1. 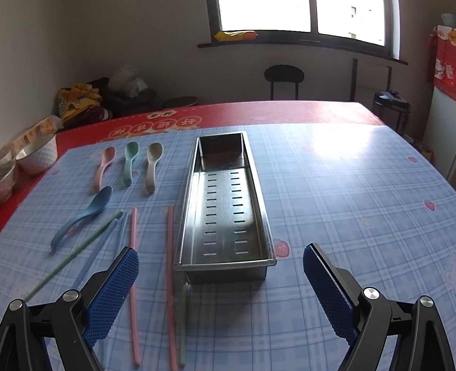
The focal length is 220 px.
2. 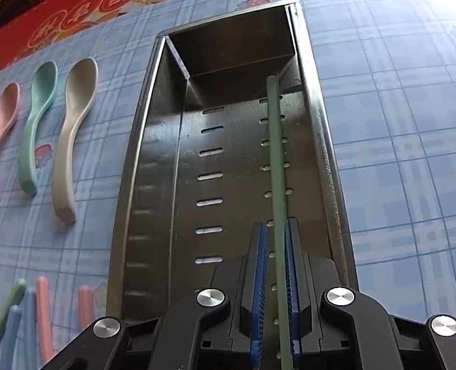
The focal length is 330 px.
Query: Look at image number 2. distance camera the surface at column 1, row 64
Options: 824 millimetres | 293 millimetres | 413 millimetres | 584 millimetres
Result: 413 millimetres
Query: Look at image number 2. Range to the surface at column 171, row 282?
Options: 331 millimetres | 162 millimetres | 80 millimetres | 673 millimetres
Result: 162 millimetres
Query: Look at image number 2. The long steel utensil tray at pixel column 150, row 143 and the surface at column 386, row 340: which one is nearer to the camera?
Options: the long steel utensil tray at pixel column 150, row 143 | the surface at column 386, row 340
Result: the surface at column 386, row 340
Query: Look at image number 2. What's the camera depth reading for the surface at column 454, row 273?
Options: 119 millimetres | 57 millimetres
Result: 119 millimetres
